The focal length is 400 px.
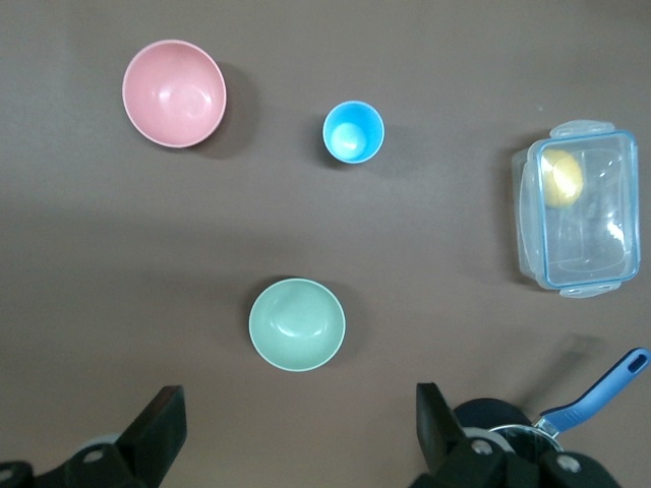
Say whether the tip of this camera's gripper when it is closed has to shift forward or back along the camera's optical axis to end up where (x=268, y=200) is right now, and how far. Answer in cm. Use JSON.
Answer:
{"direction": "forward", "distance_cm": 42.0}

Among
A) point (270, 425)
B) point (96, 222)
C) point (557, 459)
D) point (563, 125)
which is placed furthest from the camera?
point (270, 425)

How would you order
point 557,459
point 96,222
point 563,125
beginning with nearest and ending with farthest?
point 557,459 < point 563,125 < point 96,222

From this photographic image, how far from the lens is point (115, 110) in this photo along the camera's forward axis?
0.56 metres

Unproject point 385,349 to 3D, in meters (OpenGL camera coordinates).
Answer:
(0.089, -0.162, -0.614)

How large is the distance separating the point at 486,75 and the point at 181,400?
0.59 m

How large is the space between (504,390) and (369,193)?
382 mm

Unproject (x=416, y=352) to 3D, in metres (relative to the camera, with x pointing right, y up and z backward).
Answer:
(0.139, -0.167, -0.615)

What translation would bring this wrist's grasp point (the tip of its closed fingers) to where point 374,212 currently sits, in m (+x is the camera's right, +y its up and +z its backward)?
(0.081, 0.108, -0.425)

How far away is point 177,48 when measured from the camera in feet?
1.71

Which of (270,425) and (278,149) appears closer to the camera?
(278,149)

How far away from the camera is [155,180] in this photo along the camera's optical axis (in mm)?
576

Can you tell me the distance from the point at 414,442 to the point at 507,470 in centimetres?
60.4

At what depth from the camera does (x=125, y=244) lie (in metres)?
0.59

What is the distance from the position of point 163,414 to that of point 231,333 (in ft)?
1.62

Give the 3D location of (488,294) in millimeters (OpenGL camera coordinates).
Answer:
(248, -75, -606)

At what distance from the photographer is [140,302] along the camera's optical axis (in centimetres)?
59.8

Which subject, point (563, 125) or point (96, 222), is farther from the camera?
point (96, 222)

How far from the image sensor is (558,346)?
61.8cm

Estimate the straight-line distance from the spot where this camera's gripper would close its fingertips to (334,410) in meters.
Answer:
0.50

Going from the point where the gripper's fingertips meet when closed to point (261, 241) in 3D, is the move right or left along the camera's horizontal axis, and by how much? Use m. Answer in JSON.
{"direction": "left", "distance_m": 0.088}

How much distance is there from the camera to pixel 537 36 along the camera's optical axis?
0.56 m

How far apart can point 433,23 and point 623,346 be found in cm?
57.6

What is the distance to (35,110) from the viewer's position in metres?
0.56

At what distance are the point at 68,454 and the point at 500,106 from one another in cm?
86.1

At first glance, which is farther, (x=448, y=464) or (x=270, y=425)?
(x=270, y=425)

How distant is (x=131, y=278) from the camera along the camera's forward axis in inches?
23.36
